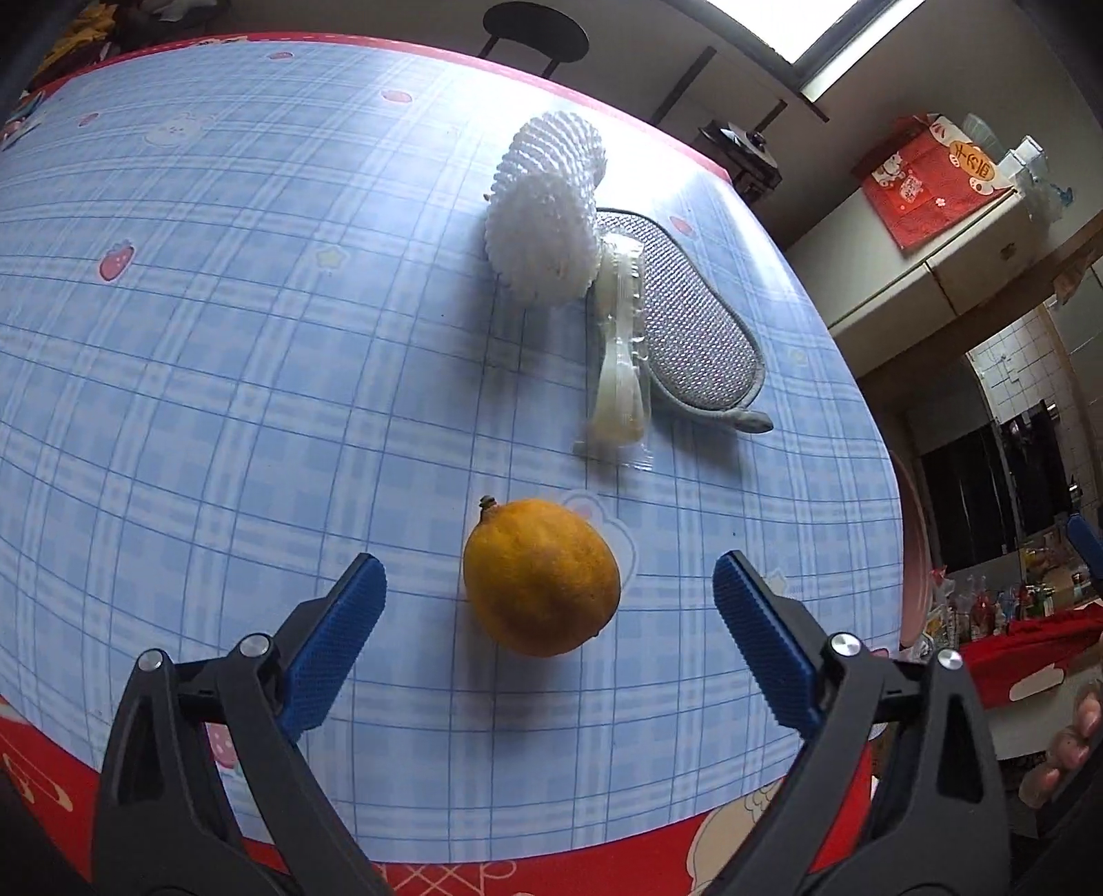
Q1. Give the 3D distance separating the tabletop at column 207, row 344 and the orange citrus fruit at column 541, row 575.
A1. Roughly 16.3 centimetres

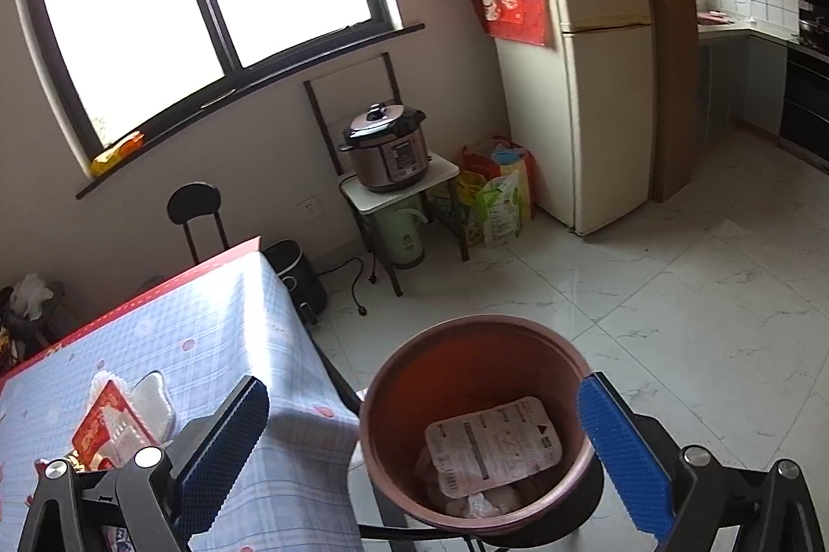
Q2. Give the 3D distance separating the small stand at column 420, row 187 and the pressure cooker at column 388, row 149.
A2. Roughly 18.3 centimetres

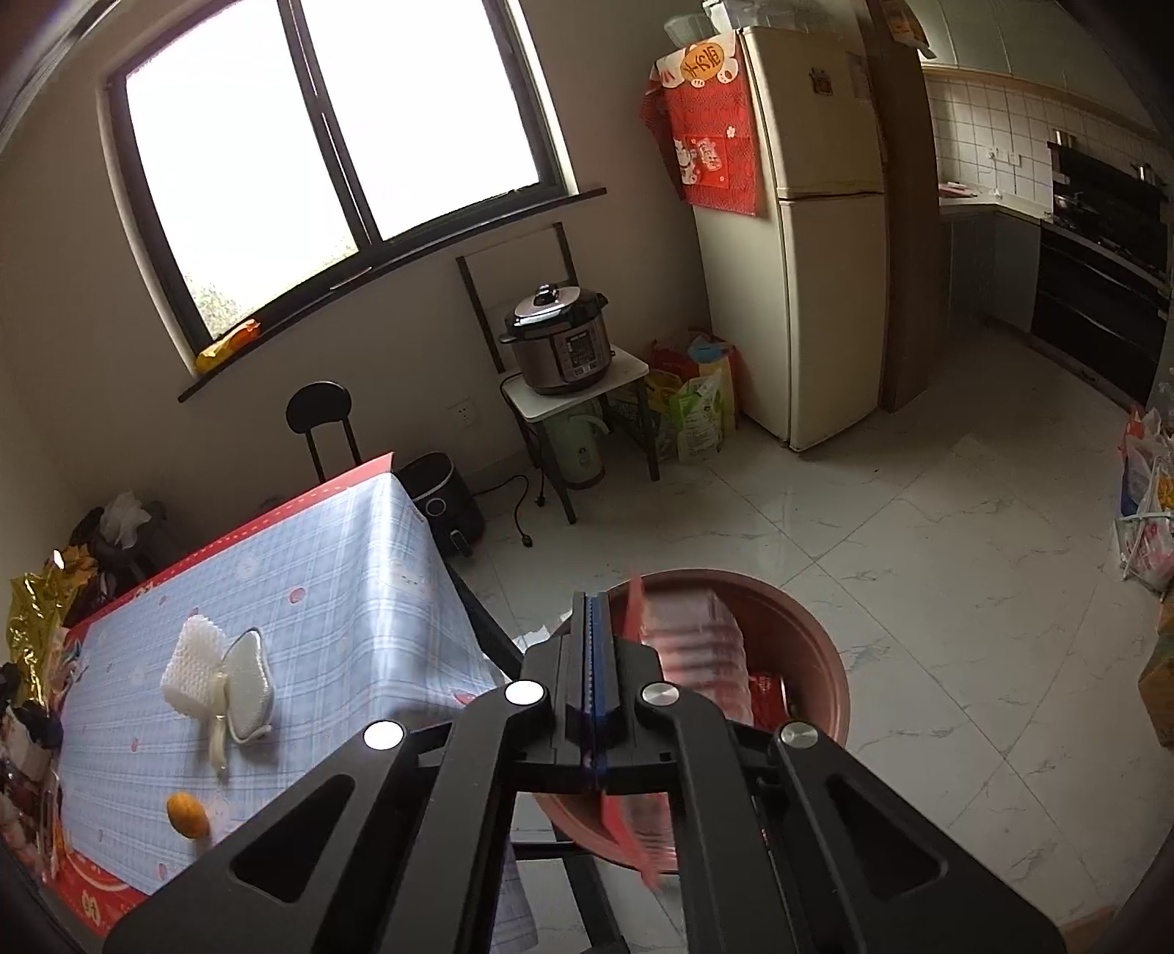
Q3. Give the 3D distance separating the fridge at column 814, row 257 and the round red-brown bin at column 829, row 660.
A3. Roughly 113.2 centimetres

